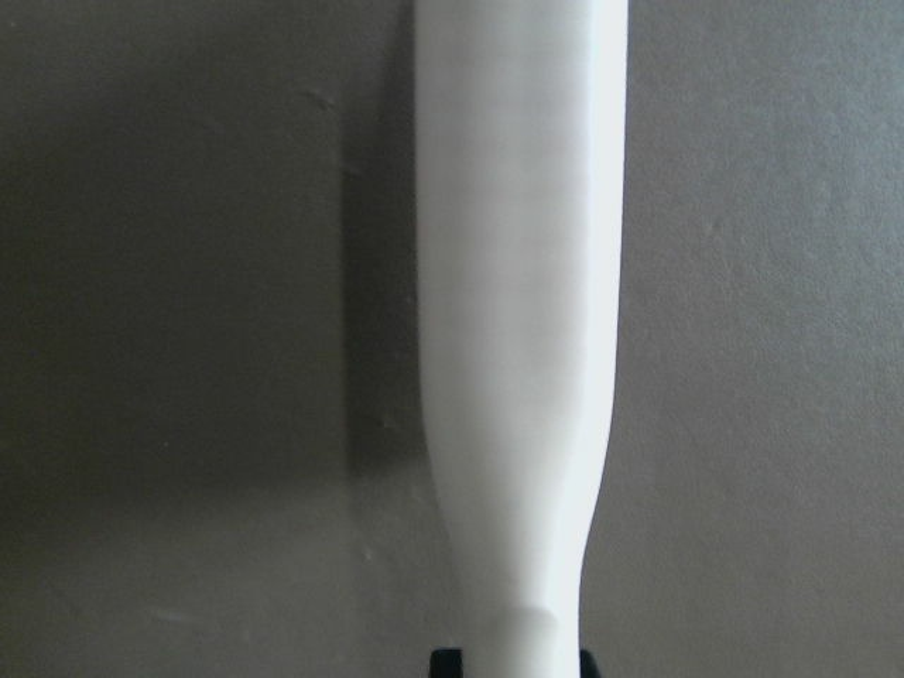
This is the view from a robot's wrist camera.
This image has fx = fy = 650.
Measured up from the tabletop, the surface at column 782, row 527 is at 0 mm.
